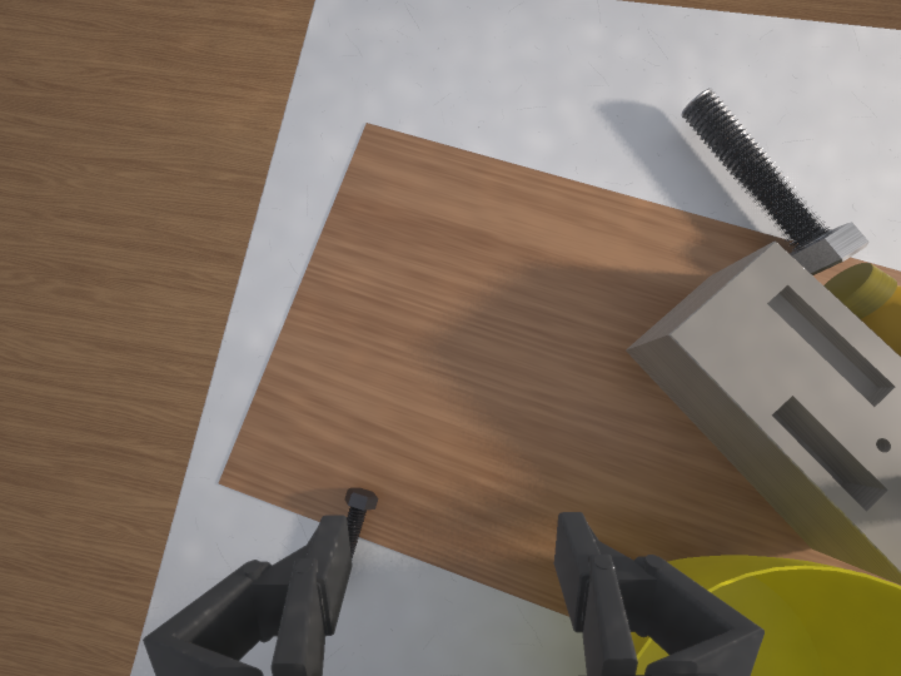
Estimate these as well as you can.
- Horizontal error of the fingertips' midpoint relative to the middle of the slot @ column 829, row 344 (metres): 0.19
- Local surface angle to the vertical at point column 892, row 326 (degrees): 37
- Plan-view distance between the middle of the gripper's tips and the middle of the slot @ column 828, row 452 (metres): 0.17
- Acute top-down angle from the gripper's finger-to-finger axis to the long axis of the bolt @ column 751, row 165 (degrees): 60
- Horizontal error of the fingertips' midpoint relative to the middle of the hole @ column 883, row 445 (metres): 0.19
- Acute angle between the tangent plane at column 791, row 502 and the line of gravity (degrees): 0
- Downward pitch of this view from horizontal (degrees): 80
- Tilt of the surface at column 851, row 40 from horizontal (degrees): 0
